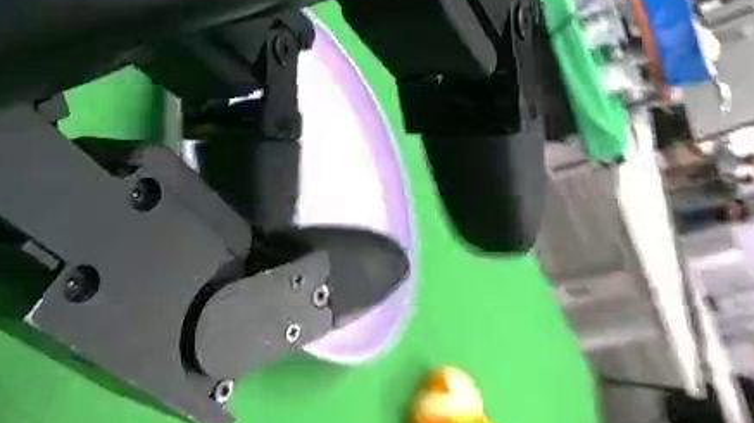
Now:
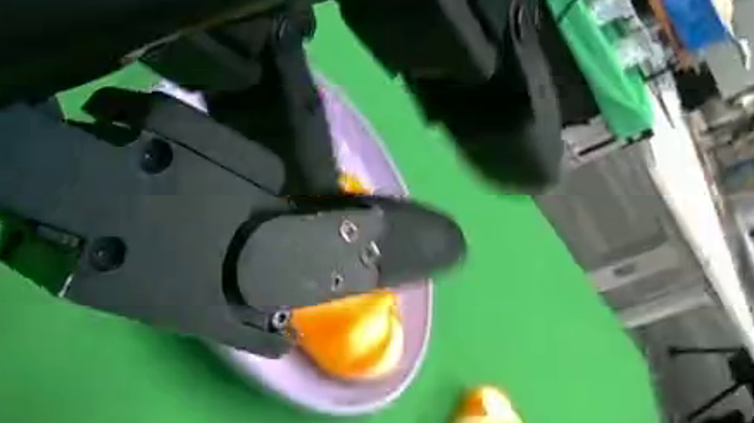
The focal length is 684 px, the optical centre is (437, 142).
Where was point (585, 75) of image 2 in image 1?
[569, 94]
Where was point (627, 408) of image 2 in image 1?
[571, 417]
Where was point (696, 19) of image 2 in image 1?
[682, 56]
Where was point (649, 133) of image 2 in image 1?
[621, 160]
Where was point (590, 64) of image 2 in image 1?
[576, 84]
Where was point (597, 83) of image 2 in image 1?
[580, 104]
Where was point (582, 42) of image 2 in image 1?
[571, 61]
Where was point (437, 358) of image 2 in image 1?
[408, 334]
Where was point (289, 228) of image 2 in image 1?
moved
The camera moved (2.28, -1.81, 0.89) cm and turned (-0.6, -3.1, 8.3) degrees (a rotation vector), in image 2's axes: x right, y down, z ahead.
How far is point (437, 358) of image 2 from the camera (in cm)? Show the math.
In image 1: (408, 334)
Lens distortion: small
Corrected for the turn = (408, 334) rotated by (0.6, 3.1, -8.3) degrees = (472, 326)
Shift in x = 472 - 437 = 35 px
Pixels from centre = 472 - 437 = 35 px
Depth = (focal length * move right - pixels from centre * move ahead) / shift = (684 * 2.28 - 35 * 0.89) / 35 = (1559.52 - 31.15) / 35 = 1528.37 / 35 = 43.7 cm
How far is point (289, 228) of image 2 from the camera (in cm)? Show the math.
In image 1: it moved, so can't triangulate
Depth by eye ~ 11.6 cm
